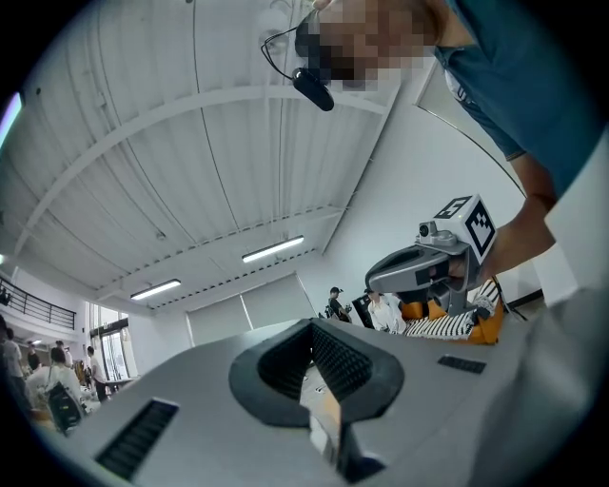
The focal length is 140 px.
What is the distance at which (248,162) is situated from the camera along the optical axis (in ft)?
4.555

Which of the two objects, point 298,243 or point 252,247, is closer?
point 252,247

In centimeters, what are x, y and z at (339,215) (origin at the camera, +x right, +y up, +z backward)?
(68.5, 66.5, -293.2)

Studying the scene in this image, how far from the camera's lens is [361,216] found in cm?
267.0

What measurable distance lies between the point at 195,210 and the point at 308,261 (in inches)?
131.88

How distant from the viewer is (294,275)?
13.909 feet

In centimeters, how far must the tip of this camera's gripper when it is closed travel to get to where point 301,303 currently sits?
405.9

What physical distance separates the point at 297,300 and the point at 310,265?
1091mm

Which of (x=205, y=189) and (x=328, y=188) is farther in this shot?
(x=328, y=188)

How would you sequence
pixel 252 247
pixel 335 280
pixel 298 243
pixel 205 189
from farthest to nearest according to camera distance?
pixel 335 280
pixel 298 243
pixel 252 247
pixel 205 189

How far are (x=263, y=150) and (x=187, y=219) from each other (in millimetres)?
1286

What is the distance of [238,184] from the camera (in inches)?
61.01

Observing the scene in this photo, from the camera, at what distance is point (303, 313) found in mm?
3746

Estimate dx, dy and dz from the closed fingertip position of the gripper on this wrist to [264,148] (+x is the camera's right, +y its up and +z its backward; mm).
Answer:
(-466, 1115, -1230)

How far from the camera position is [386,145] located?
1625 mm

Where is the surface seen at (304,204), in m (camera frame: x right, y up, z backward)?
(-0.028, 0.757, -2.459)

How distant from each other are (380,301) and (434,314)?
0.772 m

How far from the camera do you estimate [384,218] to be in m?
2.210

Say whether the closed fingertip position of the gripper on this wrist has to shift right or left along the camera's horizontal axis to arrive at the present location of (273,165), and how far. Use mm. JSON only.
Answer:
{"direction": "left", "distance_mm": 405}

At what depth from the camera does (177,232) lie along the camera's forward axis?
1595 mm

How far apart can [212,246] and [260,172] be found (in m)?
1.406

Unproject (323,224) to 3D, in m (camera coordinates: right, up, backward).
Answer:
(0.387, 0.540, -3.319)

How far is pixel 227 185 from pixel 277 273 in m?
2.937

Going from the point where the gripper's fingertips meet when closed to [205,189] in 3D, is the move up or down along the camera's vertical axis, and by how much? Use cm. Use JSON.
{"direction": "up", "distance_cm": 71.1}

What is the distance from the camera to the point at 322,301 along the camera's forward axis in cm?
388.4

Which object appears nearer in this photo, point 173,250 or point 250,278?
point 173,250

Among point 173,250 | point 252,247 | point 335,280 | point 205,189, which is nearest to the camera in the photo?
point 205,189
